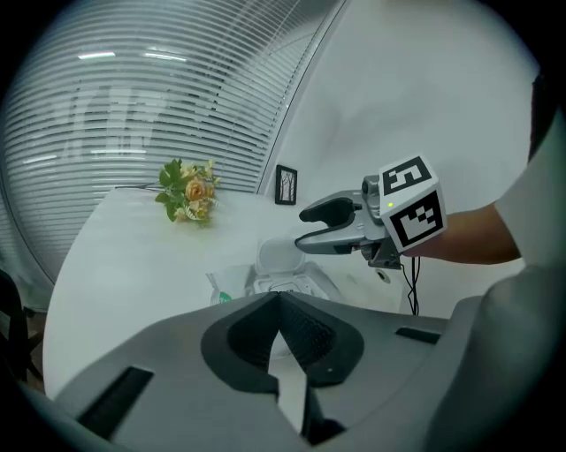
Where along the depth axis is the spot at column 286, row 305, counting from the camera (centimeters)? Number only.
9.2
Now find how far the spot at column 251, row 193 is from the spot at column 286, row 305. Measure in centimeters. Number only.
52.3
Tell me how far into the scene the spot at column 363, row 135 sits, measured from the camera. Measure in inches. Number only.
19.0
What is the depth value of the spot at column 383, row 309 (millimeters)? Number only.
224
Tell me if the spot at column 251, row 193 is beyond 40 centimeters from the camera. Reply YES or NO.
YES.
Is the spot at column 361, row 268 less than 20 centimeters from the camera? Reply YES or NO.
NO.
